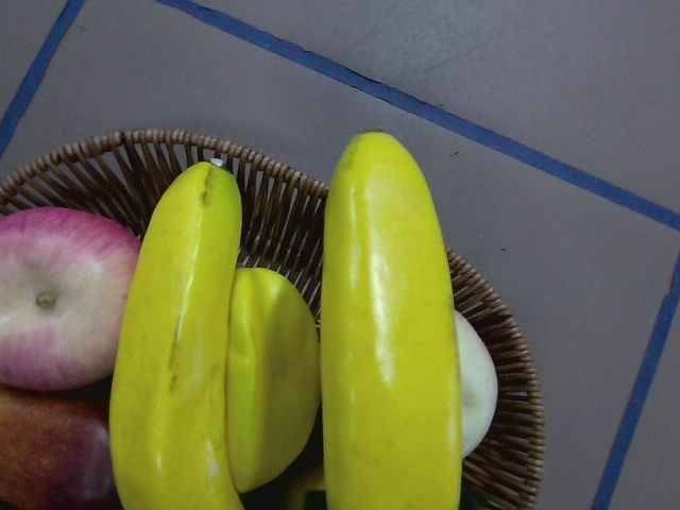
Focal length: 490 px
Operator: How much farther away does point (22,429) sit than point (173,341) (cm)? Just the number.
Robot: 5.1
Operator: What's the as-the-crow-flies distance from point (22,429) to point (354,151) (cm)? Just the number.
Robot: 17.6
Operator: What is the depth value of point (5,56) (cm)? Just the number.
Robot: 28.1
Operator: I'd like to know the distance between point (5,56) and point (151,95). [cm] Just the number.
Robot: 8.5
